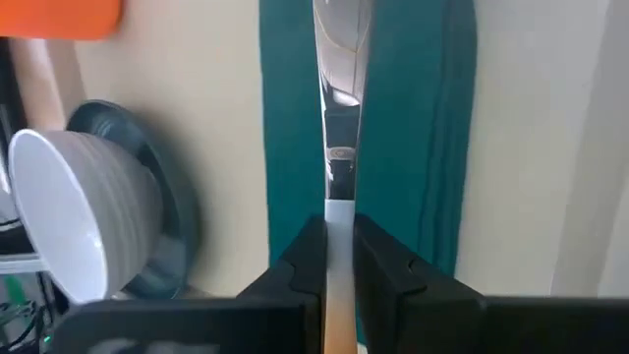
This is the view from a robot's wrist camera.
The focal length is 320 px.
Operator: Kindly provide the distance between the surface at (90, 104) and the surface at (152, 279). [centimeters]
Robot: 18 centimetres
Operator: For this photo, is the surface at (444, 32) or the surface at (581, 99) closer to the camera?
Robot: The surface at (581, 99)
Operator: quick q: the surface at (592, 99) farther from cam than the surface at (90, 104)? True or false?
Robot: False
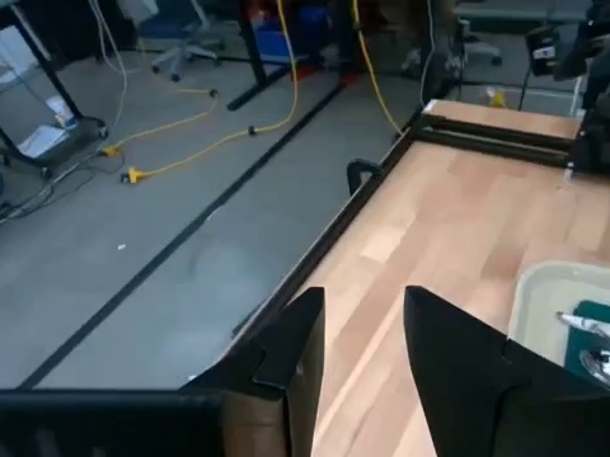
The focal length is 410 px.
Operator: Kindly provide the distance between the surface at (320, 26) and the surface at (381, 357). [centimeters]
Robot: 338 centimetres
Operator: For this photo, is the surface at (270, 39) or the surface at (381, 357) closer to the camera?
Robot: The surface at (381, 357)
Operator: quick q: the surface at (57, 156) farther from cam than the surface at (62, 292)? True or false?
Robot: True
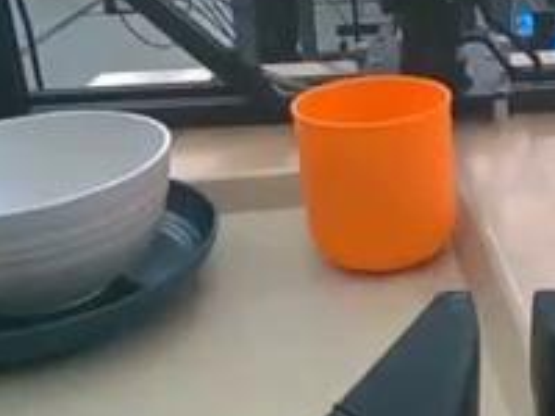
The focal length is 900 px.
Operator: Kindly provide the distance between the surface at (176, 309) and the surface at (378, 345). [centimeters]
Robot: 12 centimetres
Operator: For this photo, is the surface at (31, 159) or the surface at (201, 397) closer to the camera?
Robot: The surface at (201, 397)
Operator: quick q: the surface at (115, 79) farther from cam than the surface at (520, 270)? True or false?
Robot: True
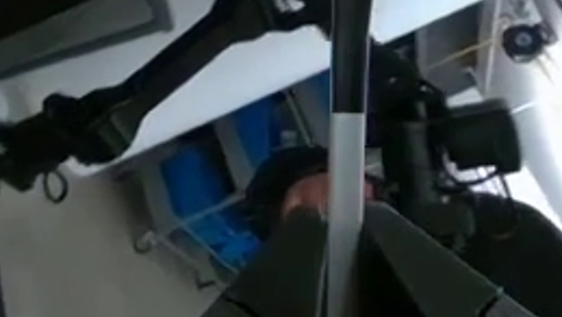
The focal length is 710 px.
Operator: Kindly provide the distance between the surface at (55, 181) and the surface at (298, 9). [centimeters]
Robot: 39 centimetres
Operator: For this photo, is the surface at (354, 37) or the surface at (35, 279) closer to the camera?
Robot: The surface at (354, 37)
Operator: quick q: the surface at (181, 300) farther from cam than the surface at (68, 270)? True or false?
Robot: True
